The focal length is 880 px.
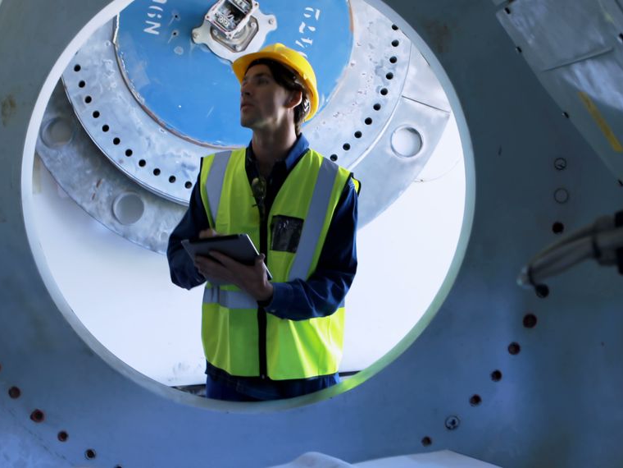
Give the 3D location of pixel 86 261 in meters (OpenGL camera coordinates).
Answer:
(-0.95, -0.12, -3.69)

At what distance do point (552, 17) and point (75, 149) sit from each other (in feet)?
7.18

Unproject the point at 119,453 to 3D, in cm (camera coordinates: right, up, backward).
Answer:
(-48, -55, -218)

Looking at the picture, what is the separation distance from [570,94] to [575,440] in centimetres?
85

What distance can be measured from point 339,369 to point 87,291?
1269 mm

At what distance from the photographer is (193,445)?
2.19 m

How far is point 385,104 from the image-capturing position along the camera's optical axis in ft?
12.0

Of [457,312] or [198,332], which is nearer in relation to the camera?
[457,312]

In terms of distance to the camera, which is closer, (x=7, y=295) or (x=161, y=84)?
(x=7, y=295)

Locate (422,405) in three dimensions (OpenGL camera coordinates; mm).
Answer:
(282, -434, -2236)

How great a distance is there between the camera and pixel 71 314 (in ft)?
7.44

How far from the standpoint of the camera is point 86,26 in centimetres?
215

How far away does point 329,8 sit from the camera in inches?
137

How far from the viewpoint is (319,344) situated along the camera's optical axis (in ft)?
7.67

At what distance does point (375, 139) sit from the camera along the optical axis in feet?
12.1

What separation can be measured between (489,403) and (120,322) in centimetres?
203

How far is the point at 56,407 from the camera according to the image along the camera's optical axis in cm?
216

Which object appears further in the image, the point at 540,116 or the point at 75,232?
the point at 75,232

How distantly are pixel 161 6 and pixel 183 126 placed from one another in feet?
1.53

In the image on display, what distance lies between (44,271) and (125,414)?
1.35 feet

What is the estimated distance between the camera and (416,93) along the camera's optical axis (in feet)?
12.1
